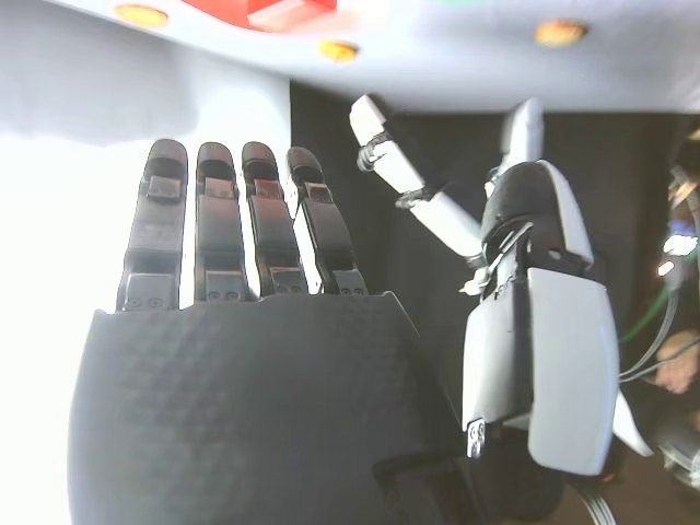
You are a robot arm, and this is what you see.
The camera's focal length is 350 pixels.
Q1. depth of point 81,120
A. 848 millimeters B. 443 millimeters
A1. B

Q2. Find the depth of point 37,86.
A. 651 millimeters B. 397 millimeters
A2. B

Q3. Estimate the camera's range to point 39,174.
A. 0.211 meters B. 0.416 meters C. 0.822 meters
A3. B

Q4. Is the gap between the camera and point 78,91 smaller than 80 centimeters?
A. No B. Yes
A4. B

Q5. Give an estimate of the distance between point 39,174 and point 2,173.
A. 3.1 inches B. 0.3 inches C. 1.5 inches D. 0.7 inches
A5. C

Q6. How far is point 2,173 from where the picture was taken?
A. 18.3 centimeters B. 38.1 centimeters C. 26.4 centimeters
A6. B

